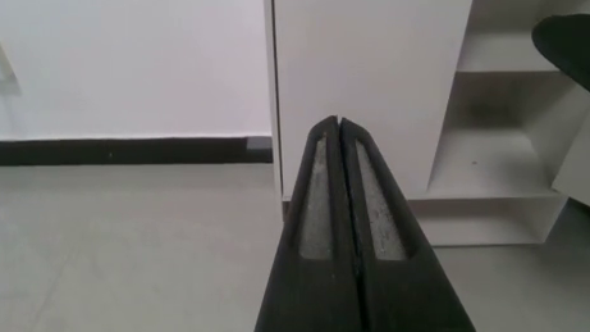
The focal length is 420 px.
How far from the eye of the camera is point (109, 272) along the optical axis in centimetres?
58.0

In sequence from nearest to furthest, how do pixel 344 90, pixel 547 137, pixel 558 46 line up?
pixel 558 46 < pixel 344 90 < pixel 547 137

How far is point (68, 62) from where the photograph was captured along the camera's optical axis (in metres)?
0.612

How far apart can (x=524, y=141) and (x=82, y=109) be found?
0.670m

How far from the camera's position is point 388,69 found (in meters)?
0.417

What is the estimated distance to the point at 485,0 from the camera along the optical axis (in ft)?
1.830

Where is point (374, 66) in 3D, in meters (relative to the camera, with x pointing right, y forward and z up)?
(0.079, 0.414, 0.100)

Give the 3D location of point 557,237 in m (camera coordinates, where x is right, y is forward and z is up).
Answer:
(0.398, 0.627, -0.109)

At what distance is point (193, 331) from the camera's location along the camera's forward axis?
1.715 feet

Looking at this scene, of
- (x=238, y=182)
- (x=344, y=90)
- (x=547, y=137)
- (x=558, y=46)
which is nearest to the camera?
(x=558, y=46)

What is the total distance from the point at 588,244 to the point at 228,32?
61.8cm

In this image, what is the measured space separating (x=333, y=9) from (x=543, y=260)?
1.587 feet

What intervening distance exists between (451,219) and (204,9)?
465mm

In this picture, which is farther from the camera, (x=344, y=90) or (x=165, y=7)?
(x=165, y=7)

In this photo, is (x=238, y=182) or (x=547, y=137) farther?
(x=238, y=182)

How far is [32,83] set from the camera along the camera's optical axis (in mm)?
631

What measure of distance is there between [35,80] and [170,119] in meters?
0.204

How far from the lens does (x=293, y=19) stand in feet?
1.246

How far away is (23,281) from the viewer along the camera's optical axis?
57.2 cm

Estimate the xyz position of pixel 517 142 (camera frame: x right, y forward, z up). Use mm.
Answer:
(322, 597, 34)

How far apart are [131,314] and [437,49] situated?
0.479 m

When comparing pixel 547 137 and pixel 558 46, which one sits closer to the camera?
pixel 558 46

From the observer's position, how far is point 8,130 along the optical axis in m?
0.679
